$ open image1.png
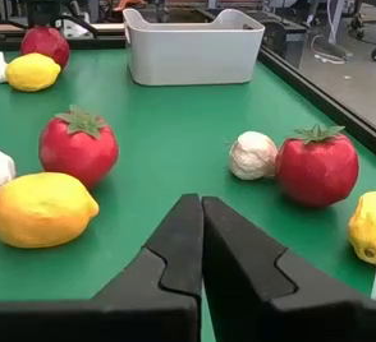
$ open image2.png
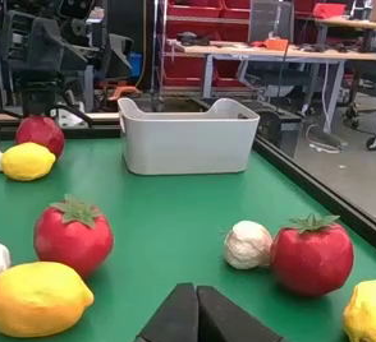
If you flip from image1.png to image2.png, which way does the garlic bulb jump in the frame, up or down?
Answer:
Down
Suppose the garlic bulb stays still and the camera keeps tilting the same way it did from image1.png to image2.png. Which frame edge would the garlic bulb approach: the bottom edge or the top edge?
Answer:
The bottom edge
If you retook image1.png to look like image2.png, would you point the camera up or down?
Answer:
Up
